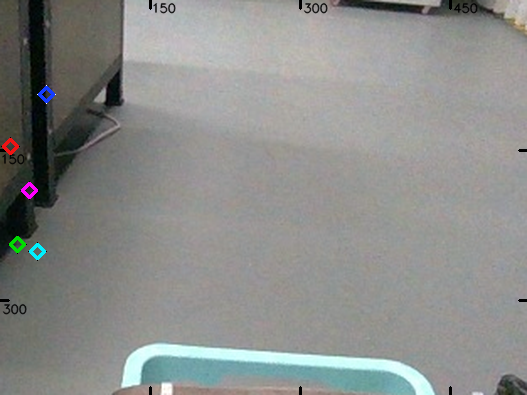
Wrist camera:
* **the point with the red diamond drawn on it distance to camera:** 103.9 cm
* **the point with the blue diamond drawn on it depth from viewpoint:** 112.5 cm
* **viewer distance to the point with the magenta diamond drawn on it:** 109.7 cm
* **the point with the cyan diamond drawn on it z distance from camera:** 107.8 cm
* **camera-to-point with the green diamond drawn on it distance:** 108.8 cm
